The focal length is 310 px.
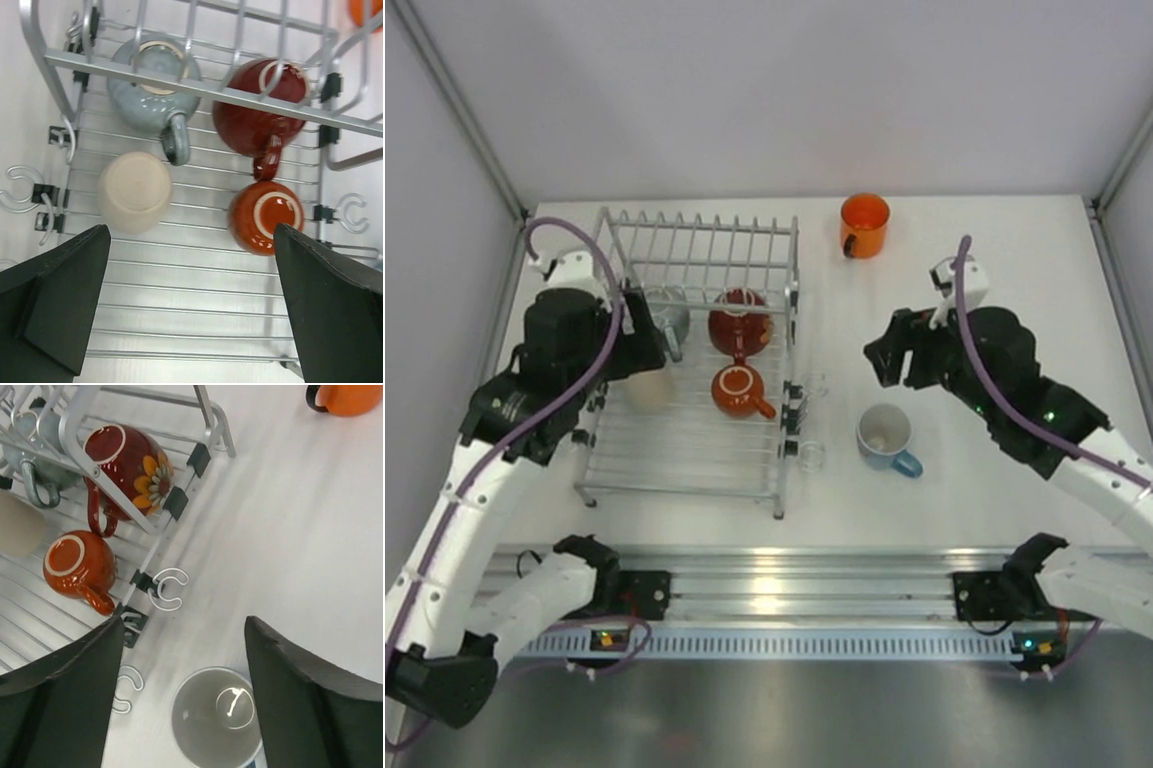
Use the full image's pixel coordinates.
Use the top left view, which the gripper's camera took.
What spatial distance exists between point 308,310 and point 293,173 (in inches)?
14.22

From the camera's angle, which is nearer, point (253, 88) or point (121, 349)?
point (253, 88)

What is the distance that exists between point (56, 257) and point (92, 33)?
296 millimetres

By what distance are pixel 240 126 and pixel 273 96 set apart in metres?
0.048

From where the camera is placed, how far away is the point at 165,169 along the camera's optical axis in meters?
0.254

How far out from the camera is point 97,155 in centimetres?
38.5

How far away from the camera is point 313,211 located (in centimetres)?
37.7

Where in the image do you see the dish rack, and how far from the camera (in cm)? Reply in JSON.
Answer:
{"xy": [204, 88], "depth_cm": 20.9}

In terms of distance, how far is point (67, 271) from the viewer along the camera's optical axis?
0.329 feet

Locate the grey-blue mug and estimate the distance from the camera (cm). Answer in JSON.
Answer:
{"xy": [142, 110], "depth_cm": 28.7}

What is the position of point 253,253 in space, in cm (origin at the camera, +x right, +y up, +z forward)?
(6.6, -6.6, 33.3)

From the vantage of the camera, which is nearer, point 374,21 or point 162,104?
point 162,104

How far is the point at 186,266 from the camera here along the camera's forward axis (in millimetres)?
389

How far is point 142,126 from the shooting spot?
303 millimetres

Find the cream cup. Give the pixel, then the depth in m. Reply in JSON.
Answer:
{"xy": [135, 192], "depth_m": 0.245}

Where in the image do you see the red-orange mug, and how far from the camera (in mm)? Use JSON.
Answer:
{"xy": [268, 215], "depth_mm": 316}

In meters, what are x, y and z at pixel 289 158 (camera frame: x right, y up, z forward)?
(0.139, 0.047, 0.445)

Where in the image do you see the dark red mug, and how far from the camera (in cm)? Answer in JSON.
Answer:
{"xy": [248, 127], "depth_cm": 33.4}

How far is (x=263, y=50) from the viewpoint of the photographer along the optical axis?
17.98 inches

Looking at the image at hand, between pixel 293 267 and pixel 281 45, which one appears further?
pixel 281 45

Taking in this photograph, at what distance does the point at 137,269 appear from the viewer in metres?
0.380

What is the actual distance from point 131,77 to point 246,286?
30.6 centimetres
